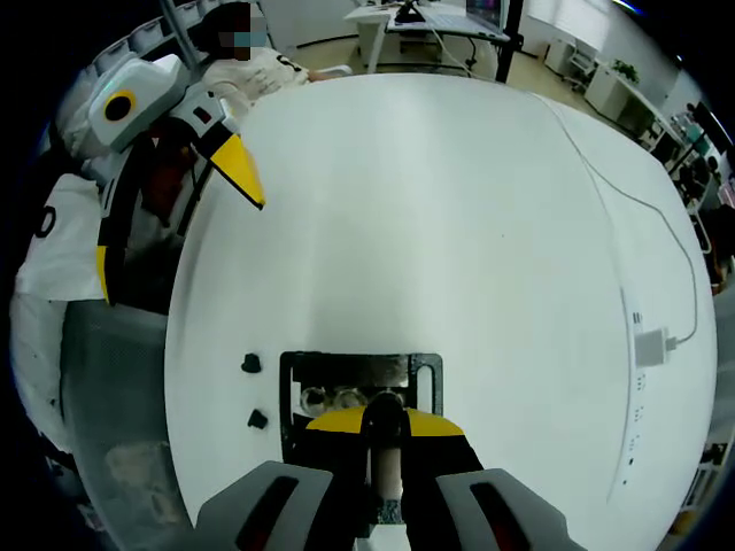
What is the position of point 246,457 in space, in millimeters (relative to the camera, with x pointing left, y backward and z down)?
(131, -173, 162)

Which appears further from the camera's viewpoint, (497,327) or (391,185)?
(391,185)

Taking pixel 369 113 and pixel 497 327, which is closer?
pixel 497 327

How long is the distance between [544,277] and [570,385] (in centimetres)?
11.3

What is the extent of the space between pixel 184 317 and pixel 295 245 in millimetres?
165

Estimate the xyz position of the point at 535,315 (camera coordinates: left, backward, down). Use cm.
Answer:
(-14.6, -19.5, 2.0)

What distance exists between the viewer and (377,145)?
264mm

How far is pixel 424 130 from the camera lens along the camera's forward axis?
0.882 ft

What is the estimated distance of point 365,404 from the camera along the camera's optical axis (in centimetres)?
14.1

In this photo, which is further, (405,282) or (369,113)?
(369,113)

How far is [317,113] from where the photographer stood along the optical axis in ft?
0.983

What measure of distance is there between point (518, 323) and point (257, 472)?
0.218 m

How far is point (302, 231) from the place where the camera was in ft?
0.767

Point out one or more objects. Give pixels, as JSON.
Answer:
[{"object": "dark stopper", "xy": [386, 412]}]

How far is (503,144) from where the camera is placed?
0.258m

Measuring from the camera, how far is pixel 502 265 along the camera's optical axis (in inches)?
8.27

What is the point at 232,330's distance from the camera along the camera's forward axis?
0.687 ft

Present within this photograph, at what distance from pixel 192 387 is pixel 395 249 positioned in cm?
26.4
